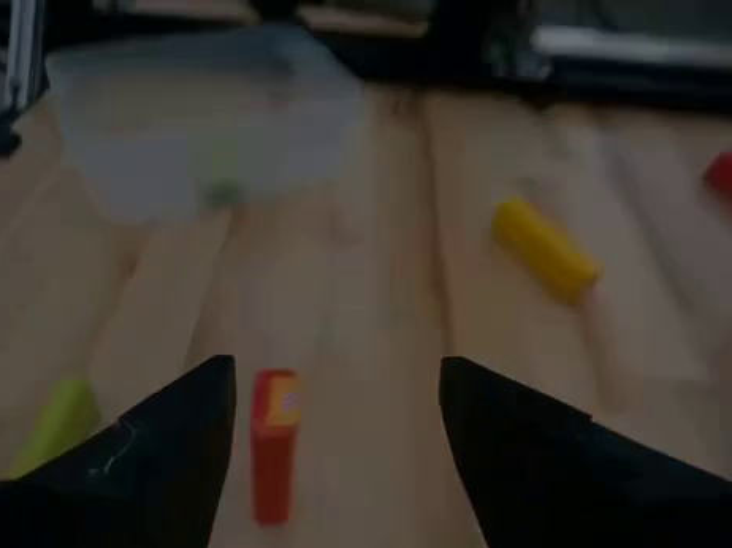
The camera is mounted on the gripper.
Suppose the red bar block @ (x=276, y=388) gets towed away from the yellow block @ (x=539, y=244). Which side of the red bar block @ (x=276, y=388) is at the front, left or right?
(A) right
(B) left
(B) left

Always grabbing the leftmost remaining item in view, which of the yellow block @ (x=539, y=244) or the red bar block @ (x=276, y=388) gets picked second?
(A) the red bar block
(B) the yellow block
(B) the yellow block

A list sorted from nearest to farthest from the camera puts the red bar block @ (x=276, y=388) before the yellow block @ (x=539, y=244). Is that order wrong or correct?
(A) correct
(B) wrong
(A) correct

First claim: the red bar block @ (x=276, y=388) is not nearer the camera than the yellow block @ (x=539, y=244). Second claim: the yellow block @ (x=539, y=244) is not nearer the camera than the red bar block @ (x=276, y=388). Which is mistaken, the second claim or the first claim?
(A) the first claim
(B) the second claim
(A) the first claim

